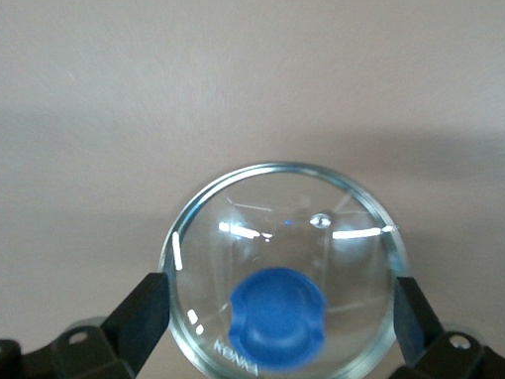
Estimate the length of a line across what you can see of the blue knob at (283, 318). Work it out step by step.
Real size: about 5.3 cm
Opposite edges: (231, 317), (324, 320)
Size in the image = sqrt((324 - 231)^2 + (320 - 317)^2) = 93 px
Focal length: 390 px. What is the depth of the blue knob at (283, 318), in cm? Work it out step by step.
Distance from the camera = focal length * real size / size in the image = 390 * 5.3 / 93 = 22.2 cm
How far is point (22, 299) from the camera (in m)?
0.269
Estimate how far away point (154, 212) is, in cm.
26.4
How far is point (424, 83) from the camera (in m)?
0.258
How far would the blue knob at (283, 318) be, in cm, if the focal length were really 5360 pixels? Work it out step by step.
Distance from the camera = focal length * real size / size in the image = 5360 * 5.3 / 93 = 305.5 cm
